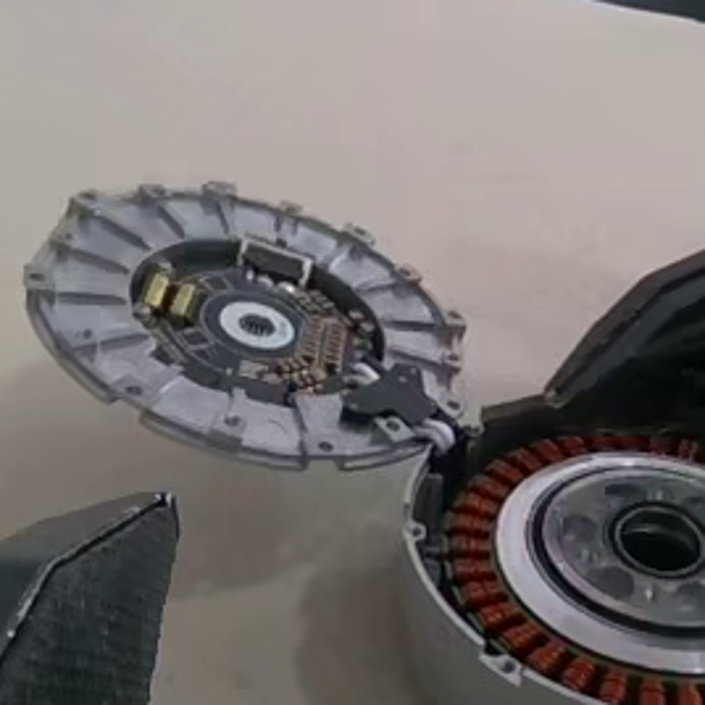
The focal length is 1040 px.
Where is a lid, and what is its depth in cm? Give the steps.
Location: (259, 330)
Endpoints: (36, 258), (457, 393)
Size in the image = √((457 - 36)² + (393 - 258)²) = 442 px
True size ≈ 8.6 cm
Depth = focal length · true size / size in the image = 1040 · 8.6 / 442 = 20.2 cm
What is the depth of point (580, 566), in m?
0.179
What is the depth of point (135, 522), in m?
0.092
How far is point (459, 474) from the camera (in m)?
0.200
